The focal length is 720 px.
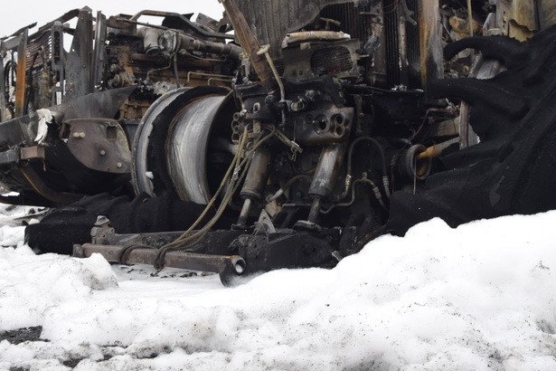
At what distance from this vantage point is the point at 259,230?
14.5 ft

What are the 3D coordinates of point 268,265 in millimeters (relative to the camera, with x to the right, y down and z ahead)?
(-55, 432, 3929)

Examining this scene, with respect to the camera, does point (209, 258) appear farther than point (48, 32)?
No

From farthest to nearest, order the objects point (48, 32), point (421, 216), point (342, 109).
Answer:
1. point (48, 32)
2. point (342, 109)
3. point (421, 216)

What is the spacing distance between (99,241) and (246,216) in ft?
4.11

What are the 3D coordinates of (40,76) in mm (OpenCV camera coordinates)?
(-3256, -1492, 9724)

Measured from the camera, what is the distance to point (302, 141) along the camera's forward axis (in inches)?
182

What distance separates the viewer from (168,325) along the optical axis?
2.83 m

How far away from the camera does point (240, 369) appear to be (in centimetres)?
242

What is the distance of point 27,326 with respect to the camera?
3319 millimetres

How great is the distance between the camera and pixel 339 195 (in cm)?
461

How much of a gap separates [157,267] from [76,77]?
5.38m

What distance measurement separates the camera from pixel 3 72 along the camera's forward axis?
1052 centimetres

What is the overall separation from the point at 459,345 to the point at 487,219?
0.99m

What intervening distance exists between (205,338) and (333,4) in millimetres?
2830

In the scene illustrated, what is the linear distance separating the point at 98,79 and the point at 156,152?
350cm

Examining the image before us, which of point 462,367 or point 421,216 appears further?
point 421,216

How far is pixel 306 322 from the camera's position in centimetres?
277

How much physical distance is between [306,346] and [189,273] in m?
2.63

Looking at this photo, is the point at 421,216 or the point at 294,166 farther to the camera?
the point at 294,166

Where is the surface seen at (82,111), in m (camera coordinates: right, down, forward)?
(-2.33, -0.88, 8.51)

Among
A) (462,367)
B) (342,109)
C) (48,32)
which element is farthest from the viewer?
(48,32)

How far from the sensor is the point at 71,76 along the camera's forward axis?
9.20 m
